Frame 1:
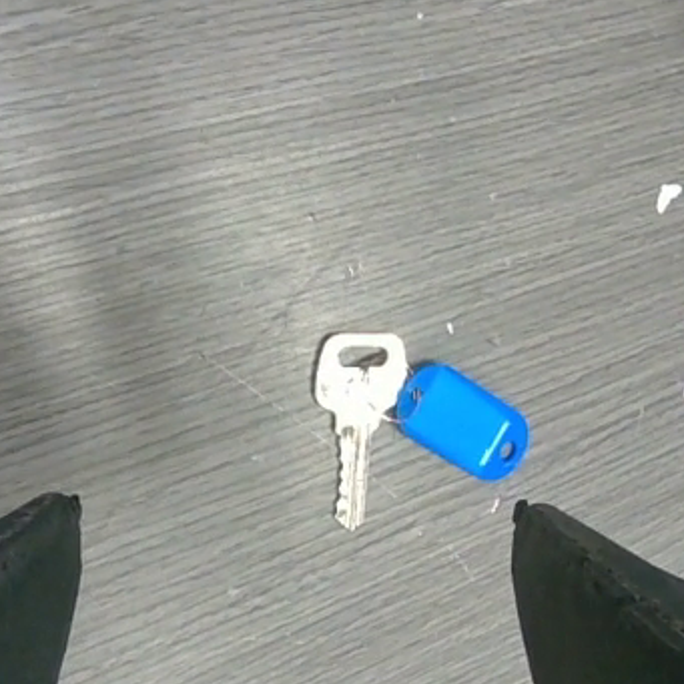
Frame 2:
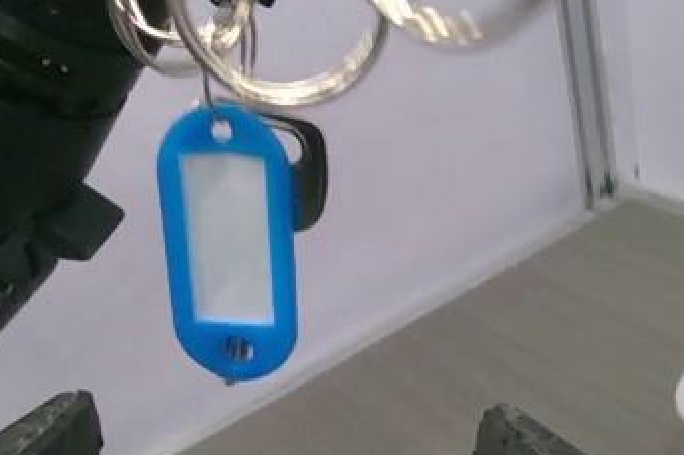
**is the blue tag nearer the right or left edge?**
Left

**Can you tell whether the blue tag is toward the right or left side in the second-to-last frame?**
Right

